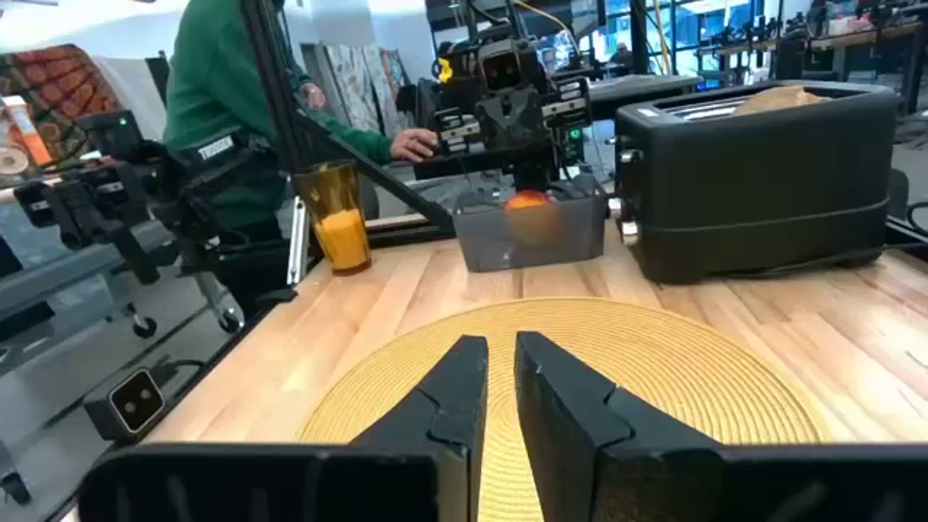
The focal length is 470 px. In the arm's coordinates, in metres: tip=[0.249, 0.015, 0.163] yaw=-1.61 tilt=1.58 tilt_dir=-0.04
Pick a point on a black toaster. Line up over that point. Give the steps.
Black toaster: at (751, 189)
Spot straight below the gripper: below the picture
Offset right in the picture: about 0.261 m
Offset up in the picture: about 0.348 m
Picture right, in the arm's axes = (cos(yaw), sin(yaw)) = (cos(-1.61), sin(-1.61)) = (-0.039, -0.999)
Picture up, in the arm's axes = (-sin(yaw), cos(yaw)) = (0.999, -0.039)
Move = offset right * picture right + offset up * picture up = 0.261 * (-0.039, -0.999) + 0.348 * (0.999, -0.039) = (0.337, -0.274) m
Target = tip + move = (0.249, 0.015) + (0.337, -0.274) = (0.586, -0.259) m
Distance to move = sqrt(0.337^2 + (-0.274)^2) = 0.434 m
Lined up before the move (within 0.02 m)? 0.434 >= 0.02, so no
